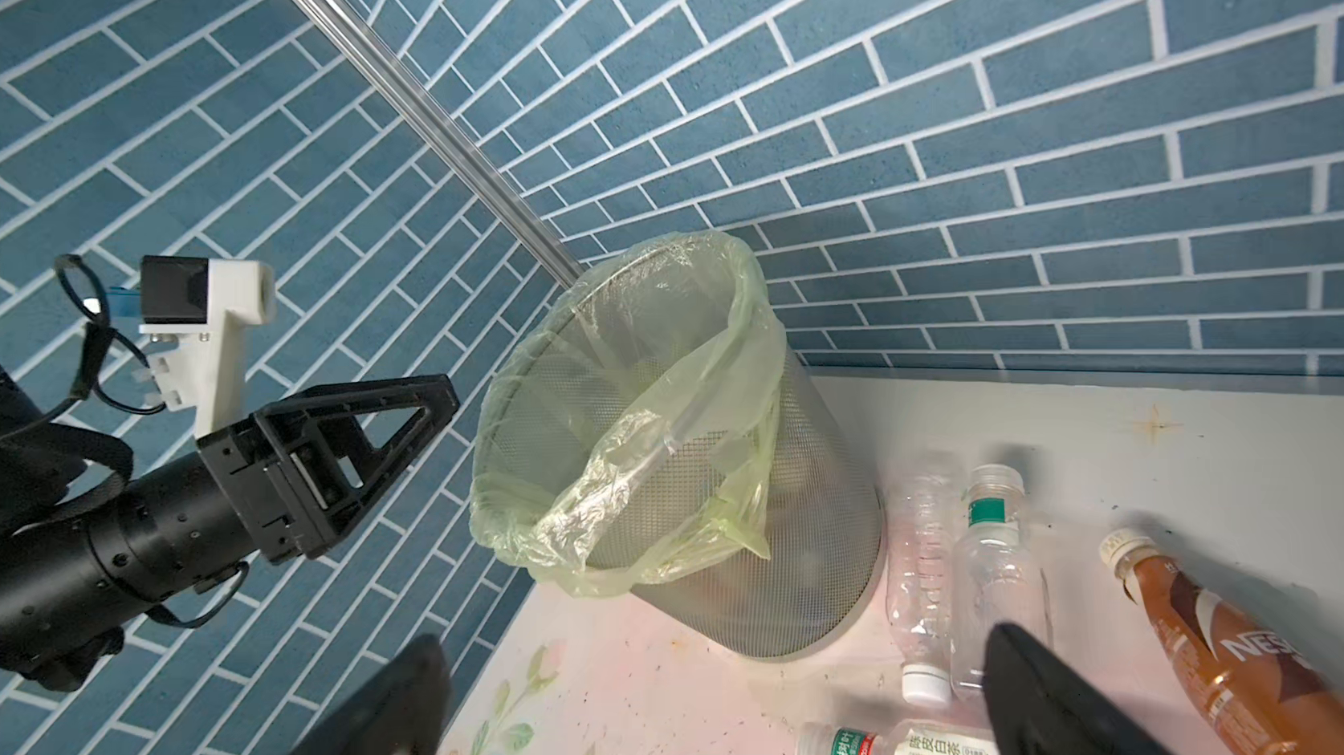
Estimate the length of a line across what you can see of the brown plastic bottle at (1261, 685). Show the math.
Actual size ≈ 5.7 cm
Opposite edges: (1216, 733), (1295, 650)
Apparent size = sqrt((1295 - 1216)^2 + (733 - 650)^2) = 115 px
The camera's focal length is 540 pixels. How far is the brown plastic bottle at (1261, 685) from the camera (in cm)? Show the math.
Depth = focal length * actual size / apparent size = 540 * 5.7 / 115 = 26.8 cm
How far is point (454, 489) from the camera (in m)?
0.74
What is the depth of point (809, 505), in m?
0.41
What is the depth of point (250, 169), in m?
0.60
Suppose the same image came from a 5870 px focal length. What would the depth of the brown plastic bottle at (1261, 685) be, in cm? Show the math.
Depth = focal length * actual size / apparent size = 5870 * 5.7 / 115 = 290.9 cm
